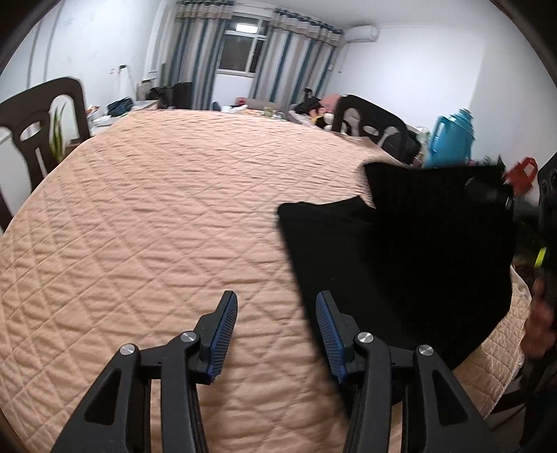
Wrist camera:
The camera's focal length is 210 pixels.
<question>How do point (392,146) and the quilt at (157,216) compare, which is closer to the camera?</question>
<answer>The quilt at (157,216).</answer>
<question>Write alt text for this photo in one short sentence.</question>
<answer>A black garment lies on a bed with a tan patterned cover, with black gripper fingers in the foreground.</answer>
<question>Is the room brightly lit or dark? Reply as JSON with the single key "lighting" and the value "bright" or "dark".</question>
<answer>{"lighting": "bright"}</answer>
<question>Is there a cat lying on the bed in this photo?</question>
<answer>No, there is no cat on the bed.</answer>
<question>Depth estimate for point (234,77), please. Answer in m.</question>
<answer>3.108 metres.</answer>
